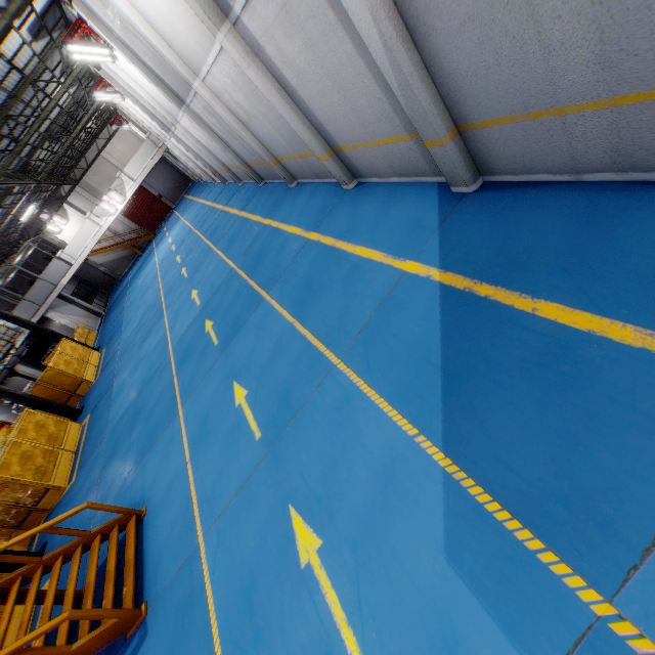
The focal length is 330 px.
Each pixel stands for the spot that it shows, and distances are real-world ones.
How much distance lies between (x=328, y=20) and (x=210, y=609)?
865cm

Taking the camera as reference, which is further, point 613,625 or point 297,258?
point 297,258

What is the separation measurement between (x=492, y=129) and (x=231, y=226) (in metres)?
12.9

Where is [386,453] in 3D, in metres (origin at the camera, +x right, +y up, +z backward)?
(0.74, -1.60, -4.13)

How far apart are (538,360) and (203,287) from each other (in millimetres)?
12537

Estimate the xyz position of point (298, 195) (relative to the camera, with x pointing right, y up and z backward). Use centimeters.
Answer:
(-100, 449, -1119)

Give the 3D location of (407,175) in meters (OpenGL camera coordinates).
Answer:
(1.66, 3.14, -6.77)

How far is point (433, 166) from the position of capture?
5.95 metres

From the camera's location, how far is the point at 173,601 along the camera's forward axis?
5387 millimetres

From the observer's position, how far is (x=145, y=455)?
8.95 metres

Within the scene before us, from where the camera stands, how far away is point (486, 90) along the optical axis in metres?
3.98

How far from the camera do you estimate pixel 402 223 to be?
6.35 m

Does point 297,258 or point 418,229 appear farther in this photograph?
point 297,258

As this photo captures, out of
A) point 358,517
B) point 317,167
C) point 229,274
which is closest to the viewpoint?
point 358,517

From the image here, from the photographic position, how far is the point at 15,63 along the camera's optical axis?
1277cm

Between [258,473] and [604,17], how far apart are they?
6.75 m

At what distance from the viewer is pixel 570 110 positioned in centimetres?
354

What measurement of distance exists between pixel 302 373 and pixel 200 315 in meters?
7.19

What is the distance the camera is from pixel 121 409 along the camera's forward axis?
1256 centimetres

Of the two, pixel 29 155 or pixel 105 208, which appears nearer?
pixel 29 155

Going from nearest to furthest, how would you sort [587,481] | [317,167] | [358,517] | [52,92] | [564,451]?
[587,481], [564,451], [358,517], [317,167], [52,92]

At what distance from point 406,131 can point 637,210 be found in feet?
11.6

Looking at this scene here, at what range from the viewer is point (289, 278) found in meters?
8.48
